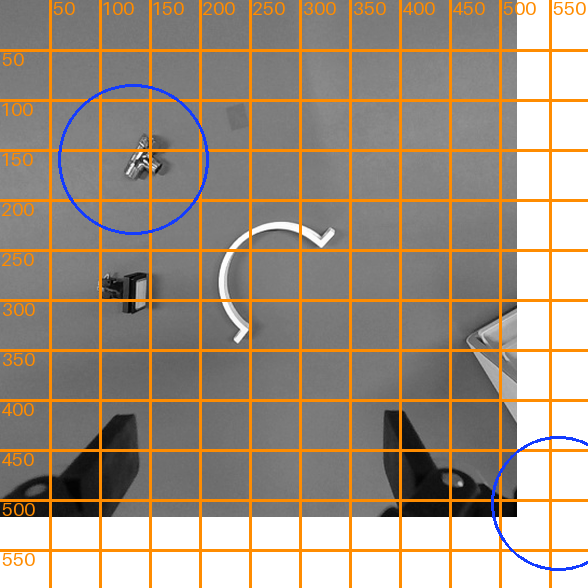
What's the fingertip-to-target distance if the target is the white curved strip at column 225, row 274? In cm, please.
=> 40.2
